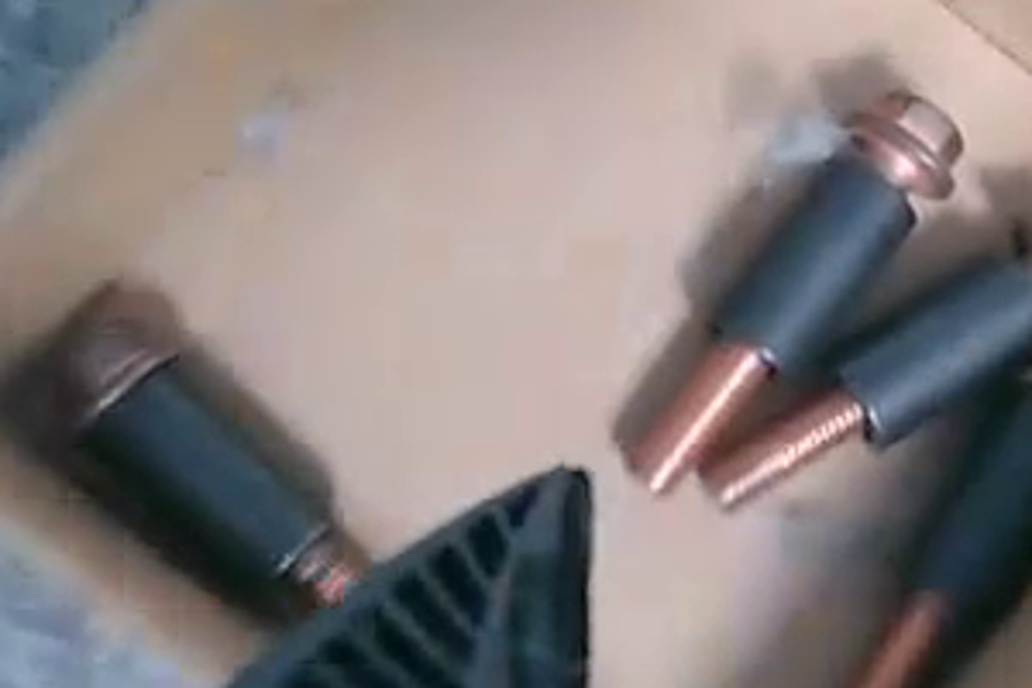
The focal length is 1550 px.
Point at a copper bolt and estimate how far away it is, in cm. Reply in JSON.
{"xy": [761, 462], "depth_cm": 24.4}
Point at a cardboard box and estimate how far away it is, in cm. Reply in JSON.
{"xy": [435, 139], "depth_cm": 26.6}
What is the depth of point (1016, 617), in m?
0.24
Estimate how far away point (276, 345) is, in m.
0.25
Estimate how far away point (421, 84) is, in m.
0.27
